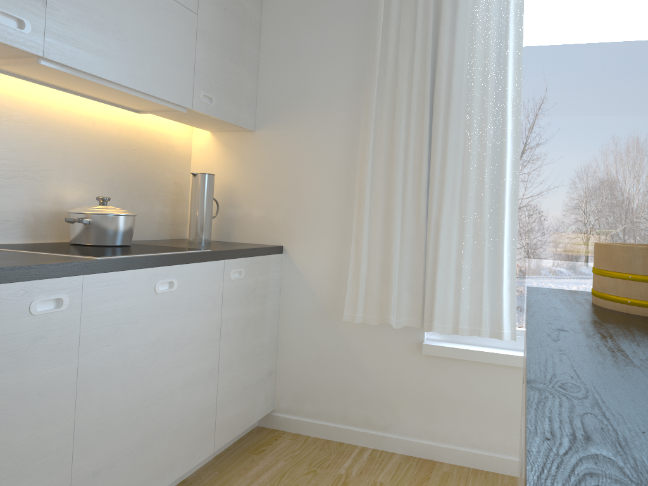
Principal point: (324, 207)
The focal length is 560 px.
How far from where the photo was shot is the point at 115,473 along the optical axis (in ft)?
5.84

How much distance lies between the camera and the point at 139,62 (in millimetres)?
2104

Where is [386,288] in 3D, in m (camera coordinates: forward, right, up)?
(2.62, 0.29, -0.38)

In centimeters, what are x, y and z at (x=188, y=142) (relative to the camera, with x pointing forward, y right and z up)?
(311, -75, 36)

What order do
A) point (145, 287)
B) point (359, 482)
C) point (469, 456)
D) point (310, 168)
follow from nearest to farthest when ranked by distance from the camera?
point (145, 287)
point (359, 482)
point (469, 456)
point (310, 168)

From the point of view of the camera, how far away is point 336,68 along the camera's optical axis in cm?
286

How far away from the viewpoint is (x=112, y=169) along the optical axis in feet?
8.36

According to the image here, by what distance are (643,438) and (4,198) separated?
7.00 feet

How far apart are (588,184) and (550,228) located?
257 millimetres

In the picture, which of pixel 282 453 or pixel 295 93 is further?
pixel 295 93

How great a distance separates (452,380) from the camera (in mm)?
2613

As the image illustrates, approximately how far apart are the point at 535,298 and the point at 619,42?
175 cm

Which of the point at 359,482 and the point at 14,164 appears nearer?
the point at 14,164

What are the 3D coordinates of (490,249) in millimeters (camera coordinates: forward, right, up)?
(2518, 747, -189)

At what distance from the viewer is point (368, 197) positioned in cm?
272

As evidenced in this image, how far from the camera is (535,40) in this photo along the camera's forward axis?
263 cm

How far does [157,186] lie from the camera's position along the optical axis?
9.39 ft

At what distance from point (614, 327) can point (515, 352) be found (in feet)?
5.53

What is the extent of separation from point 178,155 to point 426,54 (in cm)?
139

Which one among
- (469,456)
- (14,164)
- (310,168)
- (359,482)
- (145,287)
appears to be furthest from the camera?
(310,168)

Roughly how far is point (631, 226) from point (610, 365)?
2045 mm

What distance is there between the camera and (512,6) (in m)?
2.53

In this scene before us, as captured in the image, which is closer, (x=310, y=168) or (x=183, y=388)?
(x=183, y=388)
